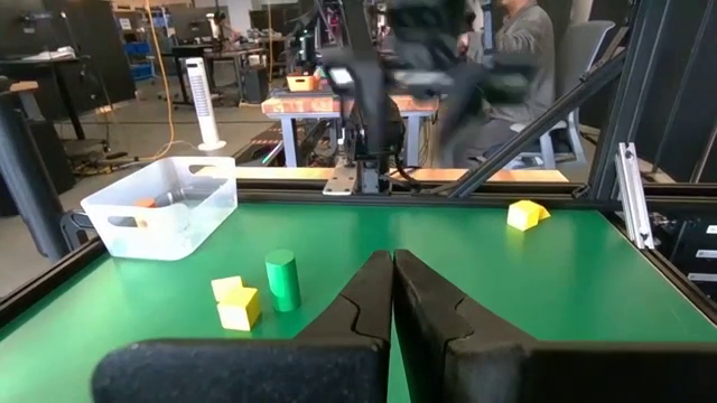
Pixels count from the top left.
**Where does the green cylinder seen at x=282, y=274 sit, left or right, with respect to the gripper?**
left

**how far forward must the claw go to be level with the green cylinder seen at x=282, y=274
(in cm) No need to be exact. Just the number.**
22

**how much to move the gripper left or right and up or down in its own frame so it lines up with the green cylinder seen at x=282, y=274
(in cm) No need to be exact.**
9 left and 13 down

